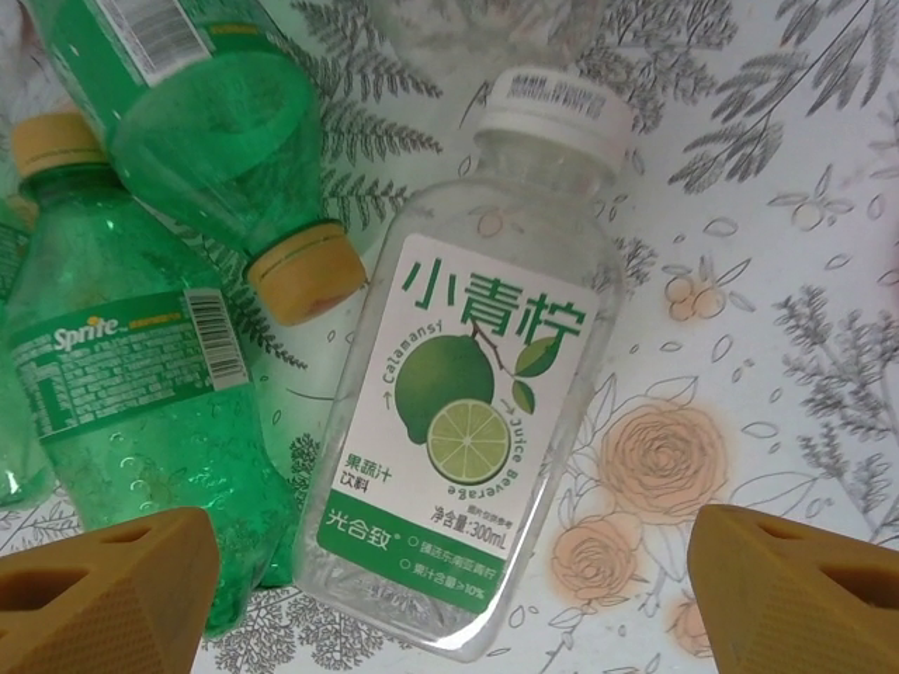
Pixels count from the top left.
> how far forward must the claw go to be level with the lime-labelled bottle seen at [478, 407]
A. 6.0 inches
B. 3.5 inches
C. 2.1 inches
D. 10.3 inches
C
